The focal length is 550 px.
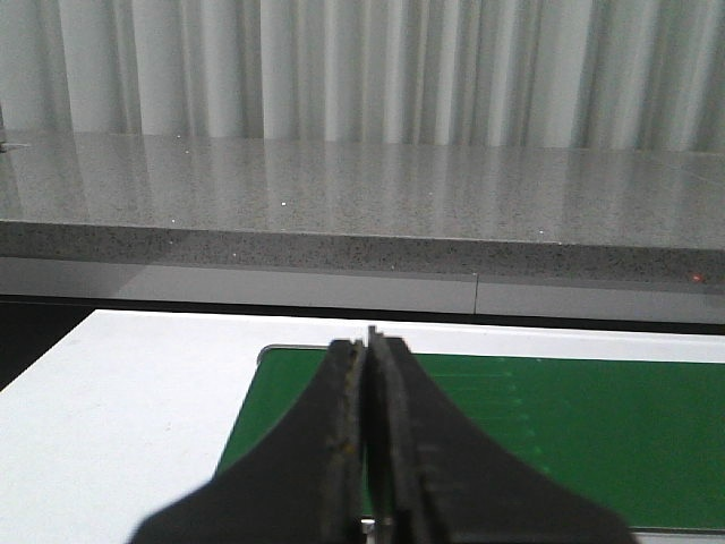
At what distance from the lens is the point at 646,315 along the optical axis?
1.942ft

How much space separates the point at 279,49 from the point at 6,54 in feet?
1.763

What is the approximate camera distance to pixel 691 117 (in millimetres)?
1119

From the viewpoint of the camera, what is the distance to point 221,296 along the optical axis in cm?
61.2

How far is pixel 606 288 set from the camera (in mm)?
579

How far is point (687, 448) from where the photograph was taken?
0.308m

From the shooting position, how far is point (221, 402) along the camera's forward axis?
454mm

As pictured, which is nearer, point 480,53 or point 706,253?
point 706,253

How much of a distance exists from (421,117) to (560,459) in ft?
3.127

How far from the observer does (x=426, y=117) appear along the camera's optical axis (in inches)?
46.13

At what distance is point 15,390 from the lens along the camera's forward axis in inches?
18.33

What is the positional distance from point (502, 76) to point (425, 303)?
0.680 meters

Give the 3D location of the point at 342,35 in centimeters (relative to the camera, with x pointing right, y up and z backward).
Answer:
(-4.2, 41.9, -110.8)

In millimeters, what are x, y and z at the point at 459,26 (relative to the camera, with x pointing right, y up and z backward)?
(187, 429, -1089)

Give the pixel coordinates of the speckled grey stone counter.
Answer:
(363, 193)

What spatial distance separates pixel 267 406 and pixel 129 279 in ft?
1.118

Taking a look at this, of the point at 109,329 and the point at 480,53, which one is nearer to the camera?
the point at 109,329
